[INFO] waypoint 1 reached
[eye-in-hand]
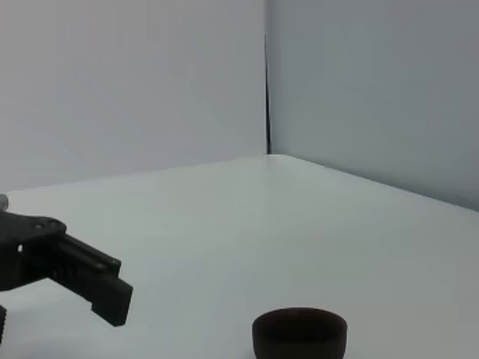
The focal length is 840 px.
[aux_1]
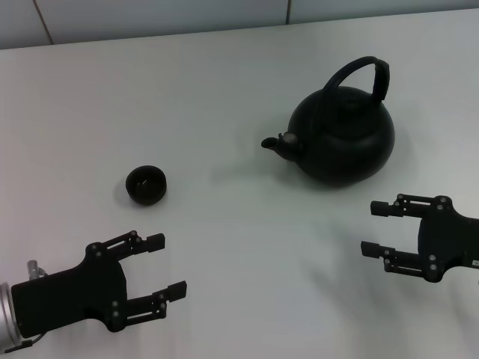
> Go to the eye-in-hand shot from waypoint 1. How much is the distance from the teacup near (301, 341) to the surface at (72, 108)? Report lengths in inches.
20.0 inches
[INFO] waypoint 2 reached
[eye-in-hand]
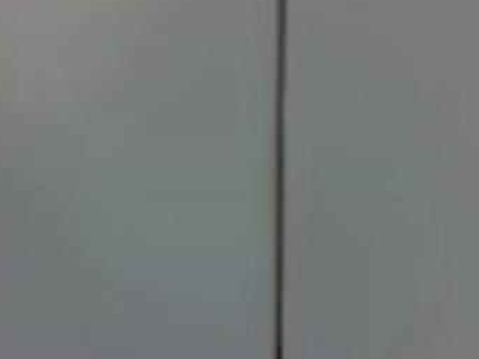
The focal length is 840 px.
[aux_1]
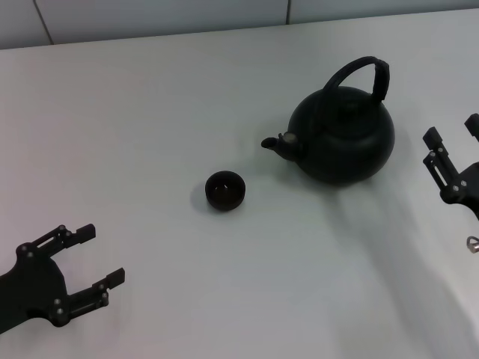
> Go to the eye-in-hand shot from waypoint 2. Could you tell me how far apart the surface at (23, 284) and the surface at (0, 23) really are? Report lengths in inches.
7.6 inches
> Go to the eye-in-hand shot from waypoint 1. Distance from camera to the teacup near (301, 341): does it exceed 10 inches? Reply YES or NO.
YES
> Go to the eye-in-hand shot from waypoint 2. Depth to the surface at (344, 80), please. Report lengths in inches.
22.4 inches
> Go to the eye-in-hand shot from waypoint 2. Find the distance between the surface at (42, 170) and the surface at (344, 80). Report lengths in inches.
8.7 inches
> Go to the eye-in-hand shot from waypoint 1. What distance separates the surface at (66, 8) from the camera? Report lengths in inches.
34.2 inches
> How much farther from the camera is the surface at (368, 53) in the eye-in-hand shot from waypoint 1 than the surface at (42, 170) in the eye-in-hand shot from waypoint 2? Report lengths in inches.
9.8 inches
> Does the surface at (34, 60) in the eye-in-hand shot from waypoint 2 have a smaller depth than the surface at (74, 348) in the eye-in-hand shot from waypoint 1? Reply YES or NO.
NO
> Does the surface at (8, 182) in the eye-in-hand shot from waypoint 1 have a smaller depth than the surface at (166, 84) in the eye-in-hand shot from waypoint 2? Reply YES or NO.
NO
